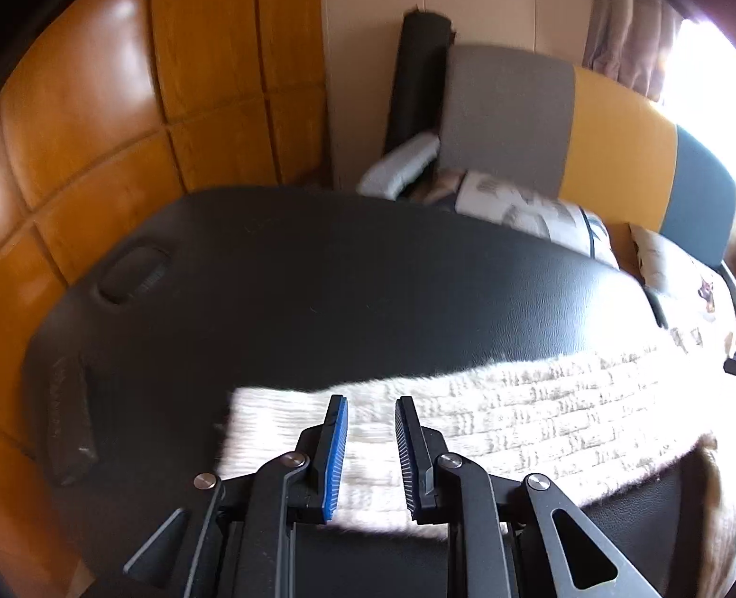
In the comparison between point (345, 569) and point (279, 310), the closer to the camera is point (345, 569).
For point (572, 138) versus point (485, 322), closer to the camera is point (485, 322).
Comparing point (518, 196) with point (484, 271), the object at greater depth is point (518, 196).
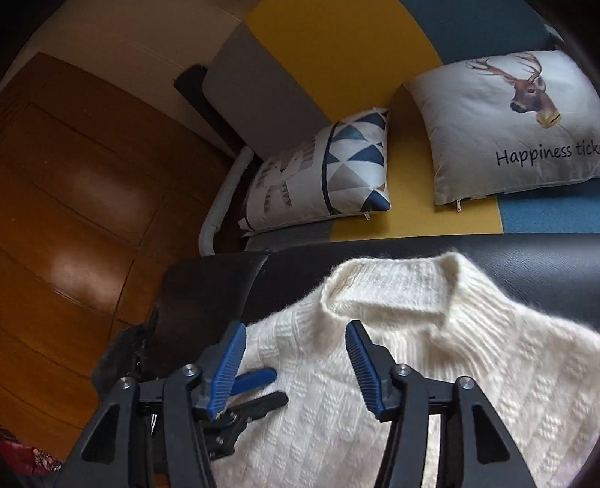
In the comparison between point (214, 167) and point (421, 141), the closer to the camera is point (421, 141).
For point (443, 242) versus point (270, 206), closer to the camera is point (443, 242).
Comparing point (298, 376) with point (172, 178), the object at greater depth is point (172, 178).
